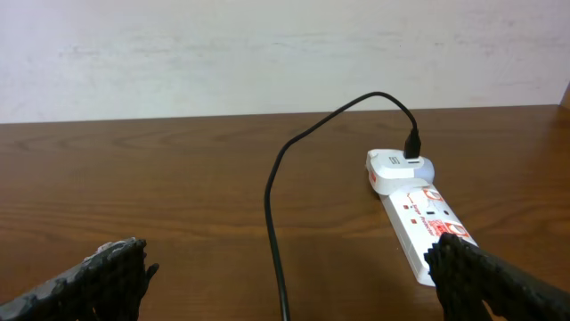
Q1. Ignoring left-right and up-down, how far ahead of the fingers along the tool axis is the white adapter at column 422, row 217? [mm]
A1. Approx. 175 mm.

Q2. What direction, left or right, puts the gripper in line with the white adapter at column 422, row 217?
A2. Pretty sure it's right.

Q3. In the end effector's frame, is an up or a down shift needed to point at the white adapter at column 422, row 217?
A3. The gripper should go down.

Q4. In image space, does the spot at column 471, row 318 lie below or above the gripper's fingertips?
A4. The spot at column 471, row 318 appears below the gripper's fingertips in the picture.

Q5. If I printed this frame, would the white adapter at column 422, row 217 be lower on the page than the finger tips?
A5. No.

